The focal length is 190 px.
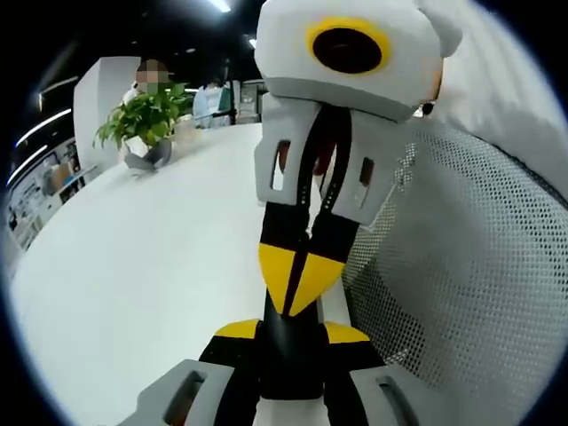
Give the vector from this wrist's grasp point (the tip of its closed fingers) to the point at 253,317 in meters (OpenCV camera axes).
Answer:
(-0.029, 0.019, 0.009)

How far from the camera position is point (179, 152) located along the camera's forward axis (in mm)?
540

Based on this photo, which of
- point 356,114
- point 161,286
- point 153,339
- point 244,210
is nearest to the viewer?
point 356,114

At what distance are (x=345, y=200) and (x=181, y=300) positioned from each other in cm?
15.7

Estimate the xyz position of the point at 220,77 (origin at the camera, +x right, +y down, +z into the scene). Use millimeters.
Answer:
(-681, -1408, 1223)

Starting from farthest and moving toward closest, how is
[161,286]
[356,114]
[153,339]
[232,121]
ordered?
1. [232,121]
2. [161,286]
3. [153,339]
4. [356,114]

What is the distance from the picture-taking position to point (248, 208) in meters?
0.260

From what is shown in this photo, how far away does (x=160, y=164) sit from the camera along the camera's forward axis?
456 mm

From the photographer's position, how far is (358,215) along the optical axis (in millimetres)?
95

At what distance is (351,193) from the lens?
93 millimetres

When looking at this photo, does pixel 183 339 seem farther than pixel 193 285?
No

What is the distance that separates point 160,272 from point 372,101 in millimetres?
227

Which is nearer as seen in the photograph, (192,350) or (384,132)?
(384,132)

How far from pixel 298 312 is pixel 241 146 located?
60.1 centimetres

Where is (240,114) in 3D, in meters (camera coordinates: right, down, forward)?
(-1.559, -3.312, 4.579)

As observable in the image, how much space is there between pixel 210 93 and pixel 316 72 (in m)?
1.908

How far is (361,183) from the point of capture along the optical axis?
0.308ft

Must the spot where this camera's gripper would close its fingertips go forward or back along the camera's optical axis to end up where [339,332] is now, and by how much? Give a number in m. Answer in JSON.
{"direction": "back", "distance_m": 0.038}

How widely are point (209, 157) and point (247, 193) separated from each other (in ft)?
1.000

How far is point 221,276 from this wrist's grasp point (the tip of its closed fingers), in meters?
0.076

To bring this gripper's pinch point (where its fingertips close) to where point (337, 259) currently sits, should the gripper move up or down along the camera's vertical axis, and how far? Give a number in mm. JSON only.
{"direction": "up", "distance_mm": 33}

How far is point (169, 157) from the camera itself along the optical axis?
467 mm

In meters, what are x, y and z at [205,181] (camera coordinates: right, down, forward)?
(-0.179, -0.096, 0.342)

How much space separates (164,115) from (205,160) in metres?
0.232

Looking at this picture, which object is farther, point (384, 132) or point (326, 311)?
point (326, 311)

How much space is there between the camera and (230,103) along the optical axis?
52.58 inches

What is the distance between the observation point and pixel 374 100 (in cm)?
6.5
